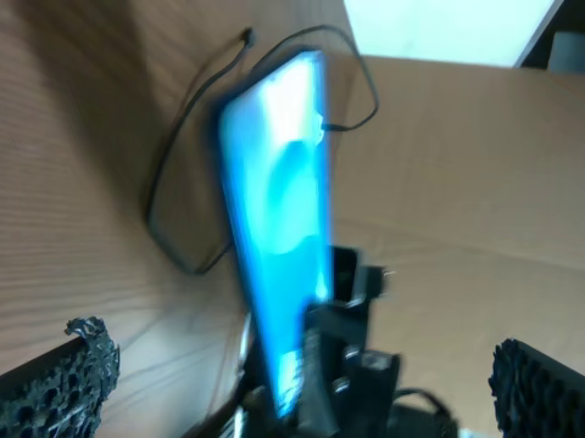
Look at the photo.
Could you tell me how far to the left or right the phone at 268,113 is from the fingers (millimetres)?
left 11 mm
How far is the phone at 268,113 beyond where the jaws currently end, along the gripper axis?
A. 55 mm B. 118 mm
A.
